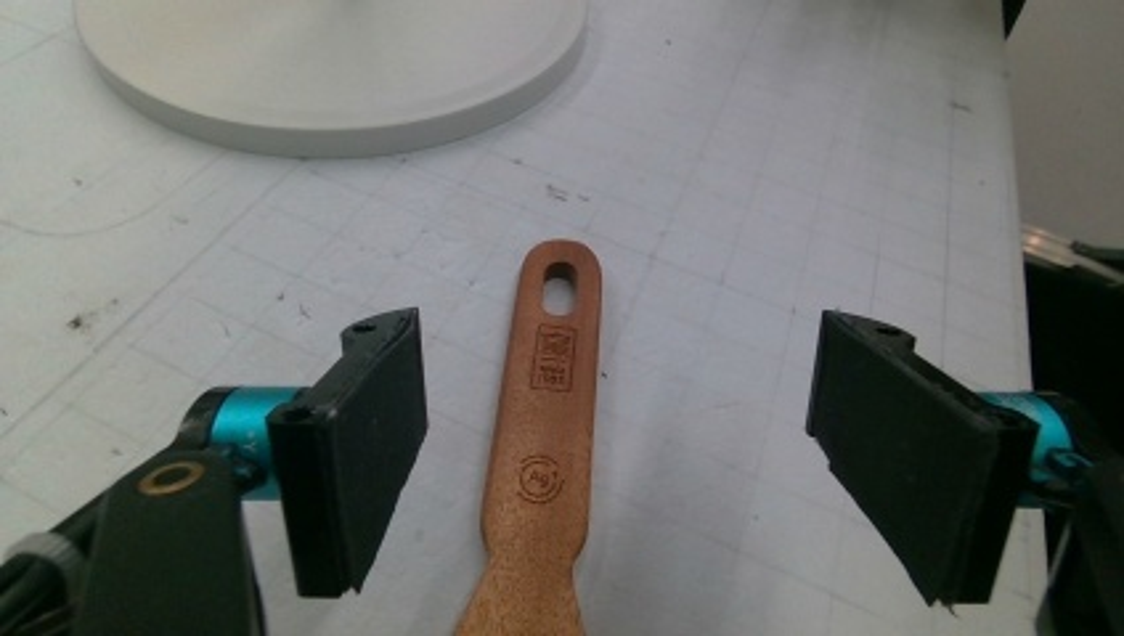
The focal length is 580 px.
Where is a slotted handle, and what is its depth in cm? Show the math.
Location: (536, 491)
Edges: (494, 437), (590, 442)
Apparent size = sqrt((590 - 494)^2 + (442 - 437)^2) = 96 px
Actual size: about 2.4 cm
Distance from the camera = focal length * actual size / apparent size = 580 * 2.4 / 96 = 14.5 cm
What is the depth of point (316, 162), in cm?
20.2
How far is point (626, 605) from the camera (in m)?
0.132
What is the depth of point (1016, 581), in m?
0.140
